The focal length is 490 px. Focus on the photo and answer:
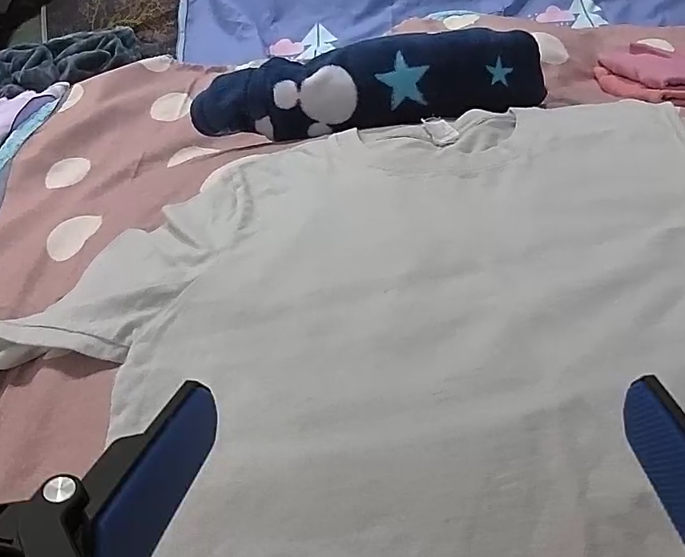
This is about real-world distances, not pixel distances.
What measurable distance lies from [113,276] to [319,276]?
16.4cm

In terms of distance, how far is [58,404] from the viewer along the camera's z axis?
26.9 cm

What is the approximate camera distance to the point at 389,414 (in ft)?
0.712

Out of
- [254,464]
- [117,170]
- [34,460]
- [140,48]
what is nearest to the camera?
[254,464]

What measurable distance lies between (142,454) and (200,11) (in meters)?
1.132

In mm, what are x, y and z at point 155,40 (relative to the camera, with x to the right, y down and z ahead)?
(-475, -555, 1034)

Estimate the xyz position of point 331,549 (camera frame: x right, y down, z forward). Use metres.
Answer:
(-0.008, 0.107, 0.174)

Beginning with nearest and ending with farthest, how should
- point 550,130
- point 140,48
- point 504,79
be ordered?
point 550,130 → point 504,79 → point 140,48

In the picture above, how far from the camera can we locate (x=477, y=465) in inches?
7.42

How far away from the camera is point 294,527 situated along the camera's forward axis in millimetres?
184

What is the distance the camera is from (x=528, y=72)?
428 mm

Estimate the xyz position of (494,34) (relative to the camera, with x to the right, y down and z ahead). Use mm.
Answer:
(146, -245, 433)

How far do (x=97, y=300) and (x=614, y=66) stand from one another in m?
0.647

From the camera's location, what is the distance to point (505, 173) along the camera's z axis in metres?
0.344

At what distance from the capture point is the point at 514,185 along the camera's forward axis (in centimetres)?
33.1

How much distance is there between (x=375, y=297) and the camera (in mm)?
276

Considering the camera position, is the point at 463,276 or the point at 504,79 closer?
the point at 463,276

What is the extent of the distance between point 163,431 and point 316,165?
13.28 inches

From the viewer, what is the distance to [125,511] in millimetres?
74

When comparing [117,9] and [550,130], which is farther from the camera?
[117,9]

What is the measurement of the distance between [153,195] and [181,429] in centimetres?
42.2

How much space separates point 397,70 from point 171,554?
1.446 feet

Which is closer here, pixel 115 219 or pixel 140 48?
pixel 115 219
